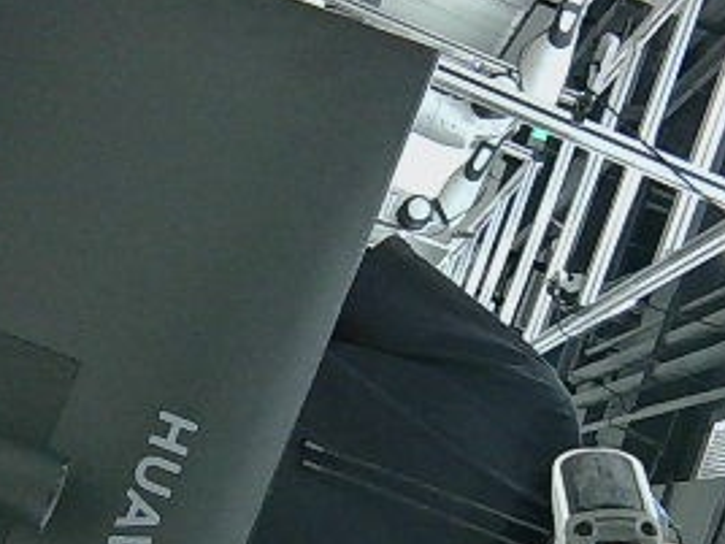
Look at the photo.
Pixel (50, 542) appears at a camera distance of 54.8 cm.
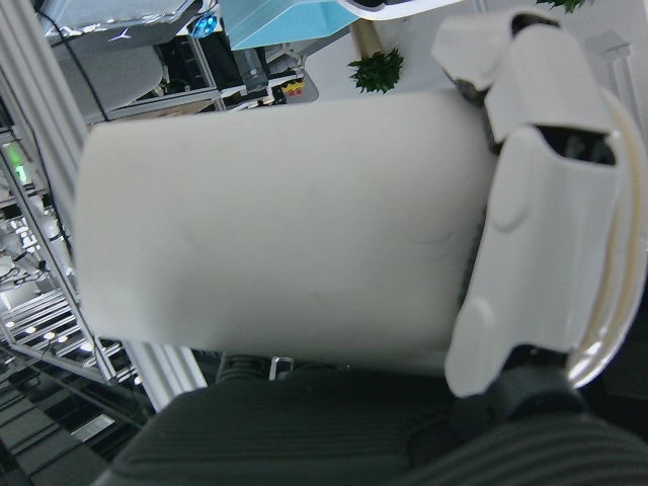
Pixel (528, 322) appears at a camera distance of 7.7 cm.
